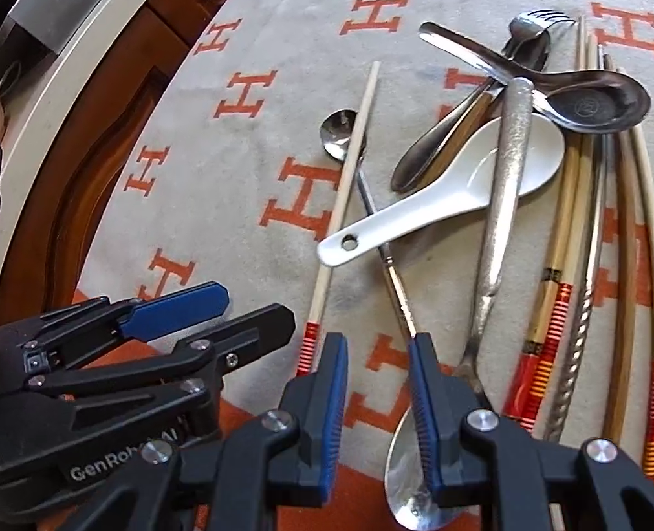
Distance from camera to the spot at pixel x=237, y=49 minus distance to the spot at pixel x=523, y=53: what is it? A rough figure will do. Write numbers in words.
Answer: One hundred thirty-seven millimetres
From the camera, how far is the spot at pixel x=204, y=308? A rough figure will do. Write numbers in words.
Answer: One hundred ninety-nine millimetres
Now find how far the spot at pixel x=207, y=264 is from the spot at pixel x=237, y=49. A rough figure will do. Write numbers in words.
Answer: Two hundred millimetres
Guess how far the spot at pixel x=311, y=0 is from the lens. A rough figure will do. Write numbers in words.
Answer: Two hundred eighty-three millimetres
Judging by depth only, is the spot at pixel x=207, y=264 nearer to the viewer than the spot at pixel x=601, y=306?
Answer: No
